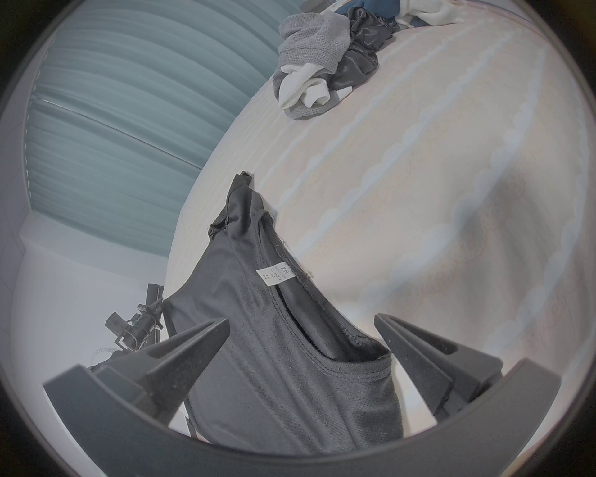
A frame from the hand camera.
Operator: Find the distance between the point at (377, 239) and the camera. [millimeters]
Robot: Around 112 millimeters.
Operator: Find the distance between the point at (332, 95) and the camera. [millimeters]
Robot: Around 180 millimeters.
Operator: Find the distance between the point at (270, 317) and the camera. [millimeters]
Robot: Around 153 millimeters.
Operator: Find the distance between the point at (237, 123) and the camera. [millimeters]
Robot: Around 720 millimeters.
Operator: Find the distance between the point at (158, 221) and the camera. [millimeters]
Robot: Around 1606 millimeters.
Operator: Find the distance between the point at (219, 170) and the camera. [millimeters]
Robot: Around 550 millimeters.
